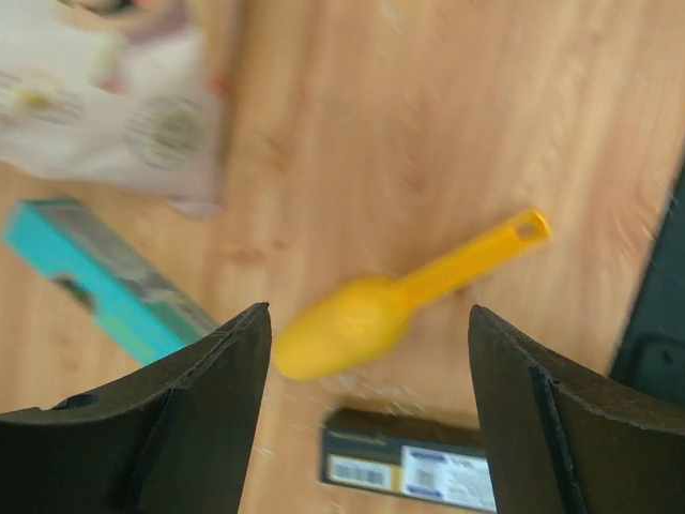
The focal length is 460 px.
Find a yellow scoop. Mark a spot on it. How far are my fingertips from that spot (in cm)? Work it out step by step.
Where the fingertips would meet: at (368, 315), depth: about 14.9 cm
Yellow scoop: at (398, 300), depth: about 31.9 cm
Ahead = object depth - fingertip depth = 31.9 - 14.9 = 17.0 cm
Right of the fingertips: about 1.9 cm
Down from the fingertips: about 0.9 cm
Total distance = sqrt(ahead^2 + right^2 + down^2) = sqrt(17.0^2 + 1.9^2 + 0.9^2) = 17.1 cm
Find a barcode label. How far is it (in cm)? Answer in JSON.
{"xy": [409, 460], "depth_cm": 32.2}
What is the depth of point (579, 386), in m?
0.09
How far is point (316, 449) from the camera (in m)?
0.38
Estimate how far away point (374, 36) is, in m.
0.33
